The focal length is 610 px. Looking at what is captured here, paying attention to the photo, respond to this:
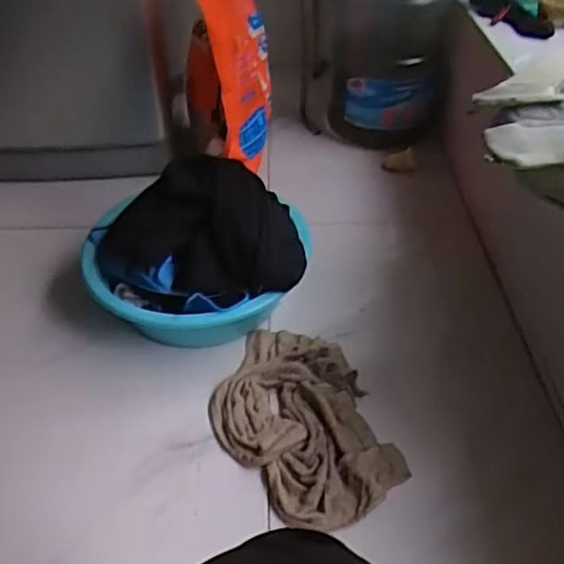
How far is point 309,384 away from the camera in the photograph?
89.4 cm

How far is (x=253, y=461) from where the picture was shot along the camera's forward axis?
0.814 meters

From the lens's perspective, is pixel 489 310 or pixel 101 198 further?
pixel 101 198

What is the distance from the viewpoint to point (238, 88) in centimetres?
112.5

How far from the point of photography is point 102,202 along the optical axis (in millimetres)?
1266

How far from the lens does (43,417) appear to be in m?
0.925

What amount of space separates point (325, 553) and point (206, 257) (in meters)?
0.587

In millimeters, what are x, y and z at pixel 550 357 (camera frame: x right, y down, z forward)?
(352, 99, 795)

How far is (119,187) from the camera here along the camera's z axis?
1.272m

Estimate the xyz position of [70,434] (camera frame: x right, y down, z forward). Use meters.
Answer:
(-0.304, 0.218, 0.895)

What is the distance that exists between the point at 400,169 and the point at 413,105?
0.141m

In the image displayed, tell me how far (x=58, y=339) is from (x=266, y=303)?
0.366m

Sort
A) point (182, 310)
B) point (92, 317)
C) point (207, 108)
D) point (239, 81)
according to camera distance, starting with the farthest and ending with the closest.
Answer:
point (207, 108), point (239, 81), point (92, 317), point (182, 310)

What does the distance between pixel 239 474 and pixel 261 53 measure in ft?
2.861

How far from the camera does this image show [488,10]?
1.231 meters

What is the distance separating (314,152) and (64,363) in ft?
2.340

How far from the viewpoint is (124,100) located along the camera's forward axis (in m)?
1.300

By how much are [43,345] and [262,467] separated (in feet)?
1.420

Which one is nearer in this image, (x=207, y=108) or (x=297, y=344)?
(x=297, y=344)

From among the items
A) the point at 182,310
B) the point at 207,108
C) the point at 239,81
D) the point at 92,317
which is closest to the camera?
the point at 182,310

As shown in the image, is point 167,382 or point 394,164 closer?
point 167,382

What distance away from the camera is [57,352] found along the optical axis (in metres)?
0.994

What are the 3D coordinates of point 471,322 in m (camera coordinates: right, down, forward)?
(0.327, 0.070, 1.043)
